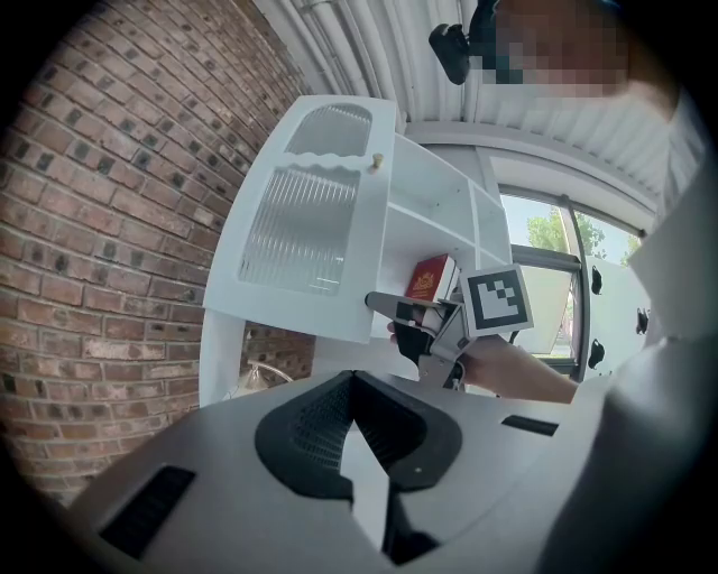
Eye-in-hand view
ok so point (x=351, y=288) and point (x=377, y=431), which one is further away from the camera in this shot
That's point (x=351, y=288).

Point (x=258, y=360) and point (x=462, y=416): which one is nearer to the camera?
I'd say point (x=462, y=416).

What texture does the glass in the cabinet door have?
The glass has a ribbed texture with parallel ridges.

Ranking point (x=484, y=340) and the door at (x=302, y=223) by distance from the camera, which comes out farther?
Looks like the door at (x=302, y=223).

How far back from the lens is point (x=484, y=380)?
Depth: 0.150 m.

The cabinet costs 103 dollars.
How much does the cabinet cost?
103 dollars

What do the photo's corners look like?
The corners are black, as in a fisheye view.

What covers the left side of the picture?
a brick wall

